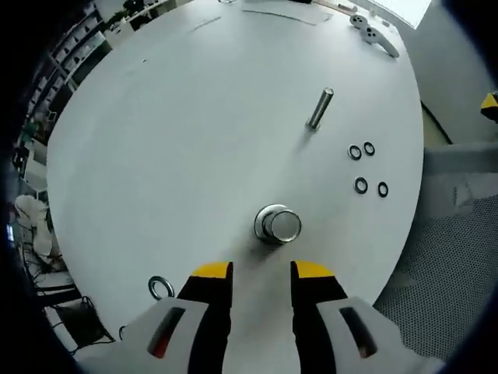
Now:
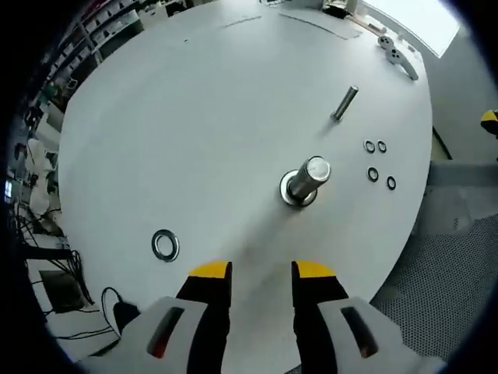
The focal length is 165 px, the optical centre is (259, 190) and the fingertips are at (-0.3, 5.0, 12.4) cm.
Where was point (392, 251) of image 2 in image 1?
[392, 252]
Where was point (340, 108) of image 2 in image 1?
[315, 115]
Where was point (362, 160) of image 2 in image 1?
[347, 170]
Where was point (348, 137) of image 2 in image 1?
[328, 146]
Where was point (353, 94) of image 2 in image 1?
[328, 99]
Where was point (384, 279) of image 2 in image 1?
[388, 275]
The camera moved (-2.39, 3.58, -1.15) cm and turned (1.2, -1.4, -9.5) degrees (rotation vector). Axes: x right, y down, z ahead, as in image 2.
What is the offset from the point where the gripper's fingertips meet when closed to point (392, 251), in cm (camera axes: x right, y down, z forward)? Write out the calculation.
Same point in image 1: (392, 252)
Lens distortion: too large to triangulate
Depth by eye ≈ 14.7 cm
Right of the camera ≈ 16.9 cm
Down from the camera ≈ 7.8 cm
From the fingertips = (right, down, depth) - fingertips = (16.9, 7.8, 14.7) - (-0.3, 5.0, 12.4) = (17.2, 2.8, 2.3) cm
Between the fingers? no
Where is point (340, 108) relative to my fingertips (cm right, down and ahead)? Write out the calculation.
Same point in image 1: (315, 115)
Lens distortion: too large to triangulate
Depth by eye ≈ 16.2 cm
Right of the camera ≈ 9.6 cm
Down from the camera ≈ -9.7 cm
From the fingertips = (right, down, depth) - fingertips = (9.6, -9.7, 16.2) - (-0.3, 5.0, 12.4) = (9.9, -14.7, 3.8) cm
Between the fingers? no
